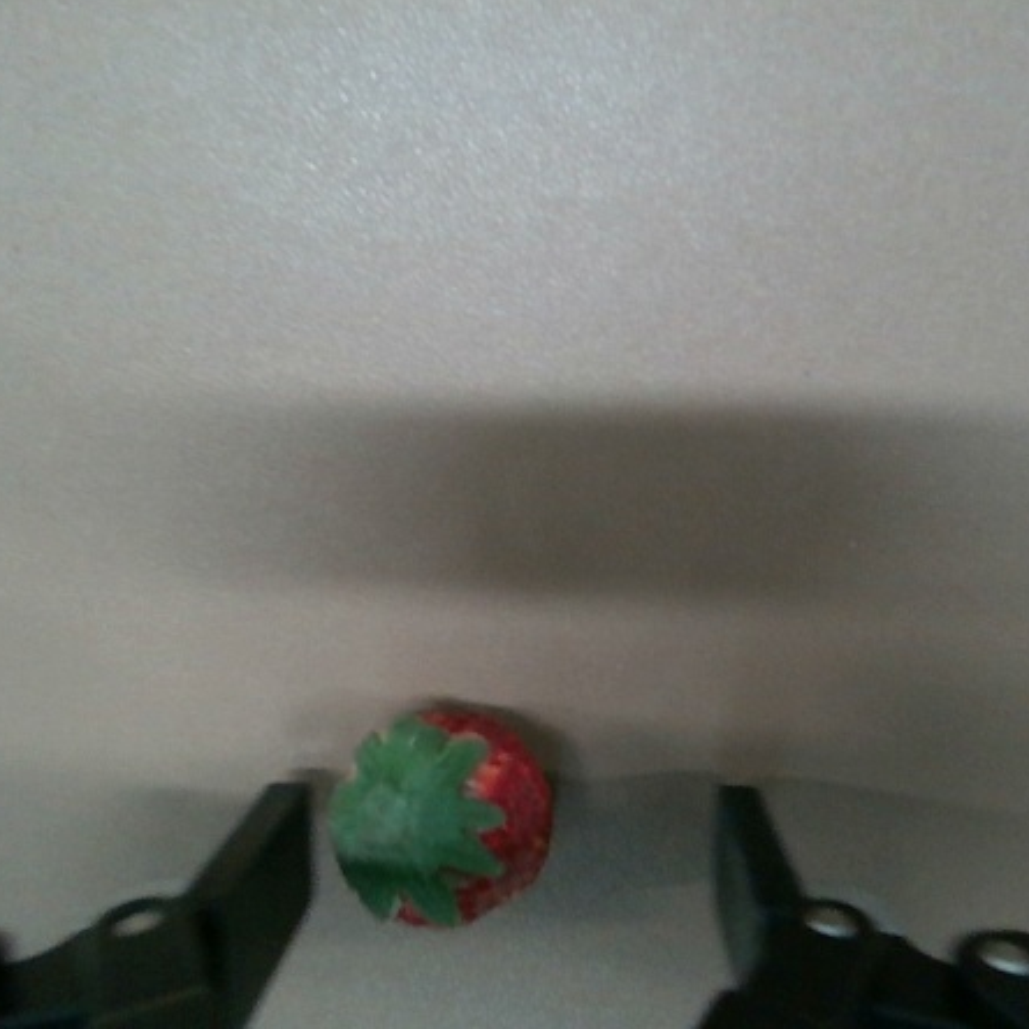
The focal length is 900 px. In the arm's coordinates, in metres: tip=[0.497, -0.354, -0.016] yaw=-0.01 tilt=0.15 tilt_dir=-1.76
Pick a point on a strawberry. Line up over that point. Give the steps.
Strawberry: at (441, 821)
Going straight down, the gripper lands at: (511, 822)
Offset right in the image ≈ -0.007 m
Offset up in the image ≈ 0.020 m
Image right, in the arm's axes = (cos(yaw), sin(yaw)) = (cos(-0.01), sin(-0.01)) = (1.000, -0.010)
Image up, in the arm's axes = (-sin(yaw), cos(yaw)) = (0.010, 1.000)
Move = offset right × image right + offset up × image up = -0.007 × (1.000, -0.010) + 0.020 × (0.010, 1.000) = (-0.007, 0.020) m
Goal = tip + move = (0.497, -0.354) + (-0.007, 0.020) = (0.490, -0.334) m
Distance to move = √((-0.007)² + 0.020²) = 0.021 m
Lined up before the move (within 0.02 m)? 0.021 ≥ 0.02, so no
